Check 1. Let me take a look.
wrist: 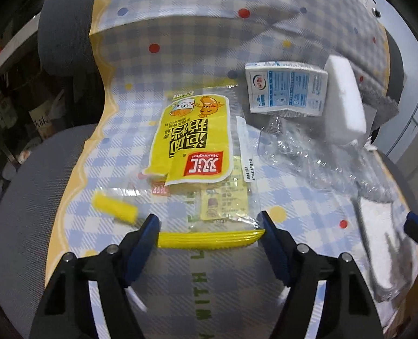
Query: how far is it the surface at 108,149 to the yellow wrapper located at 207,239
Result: 6.2 inches
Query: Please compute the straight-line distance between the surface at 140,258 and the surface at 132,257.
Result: 0.3 inches
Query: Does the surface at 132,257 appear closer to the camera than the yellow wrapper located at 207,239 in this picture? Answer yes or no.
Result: yes
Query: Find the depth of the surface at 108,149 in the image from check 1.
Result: 6.9 inches
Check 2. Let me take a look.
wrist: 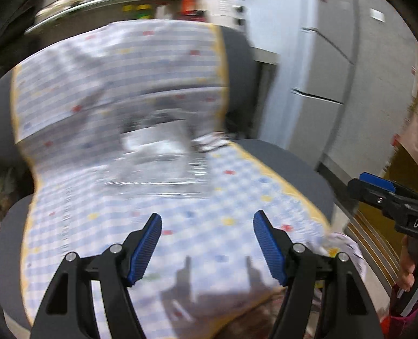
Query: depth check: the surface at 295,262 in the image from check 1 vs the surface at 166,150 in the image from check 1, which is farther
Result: the surface at 166,150 in the image from check 1
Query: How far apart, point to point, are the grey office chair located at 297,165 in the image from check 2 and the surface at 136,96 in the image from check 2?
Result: 16.6 inches
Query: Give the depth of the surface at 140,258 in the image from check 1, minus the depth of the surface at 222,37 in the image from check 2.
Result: -11.2 inches
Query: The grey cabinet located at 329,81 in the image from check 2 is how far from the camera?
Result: 20.3 inches
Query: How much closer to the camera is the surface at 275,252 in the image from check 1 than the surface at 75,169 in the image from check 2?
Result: 10.0 inches
